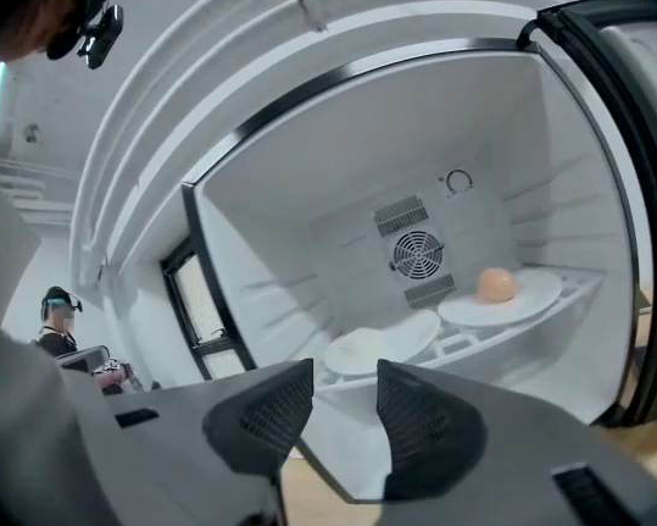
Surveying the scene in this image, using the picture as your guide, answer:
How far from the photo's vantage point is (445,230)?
0.271 meters

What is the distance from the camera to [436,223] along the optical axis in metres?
0.275

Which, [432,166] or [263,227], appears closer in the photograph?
[263,227]

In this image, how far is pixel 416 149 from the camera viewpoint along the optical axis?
209 millimetres

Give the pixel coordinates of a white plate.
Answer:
(365, 348)

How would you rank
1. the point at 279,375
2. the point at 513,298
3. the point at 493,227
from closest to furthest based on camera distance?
1. the point at 279,375
2. the point at 513,298
3. the point at 493,227

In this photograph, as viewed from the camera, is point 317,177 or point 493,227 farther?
point 493,227

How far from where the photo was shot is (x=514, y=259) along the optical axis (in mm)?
224

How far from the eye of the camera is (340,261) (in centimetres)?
33.0

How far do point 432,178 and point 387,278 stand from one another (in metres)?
0.192

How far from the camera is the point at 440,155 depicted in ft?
0.785

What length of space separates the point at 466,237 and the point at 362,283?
7.81 inches

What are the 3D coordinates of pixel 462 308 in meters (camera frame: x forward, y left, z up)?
(0.189, -0.165, -0.055)

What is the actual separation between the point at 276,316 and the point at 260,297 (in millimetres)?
27

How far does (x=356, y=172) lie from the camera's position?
0.754 ft

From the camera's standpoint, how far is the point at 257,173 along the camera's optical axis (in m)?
0.166

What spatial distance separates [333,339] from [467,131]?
35.9cm

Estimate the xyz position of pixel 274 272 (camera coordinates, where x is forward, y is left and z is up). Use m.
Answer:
(0.219, 0.065, -0.011)
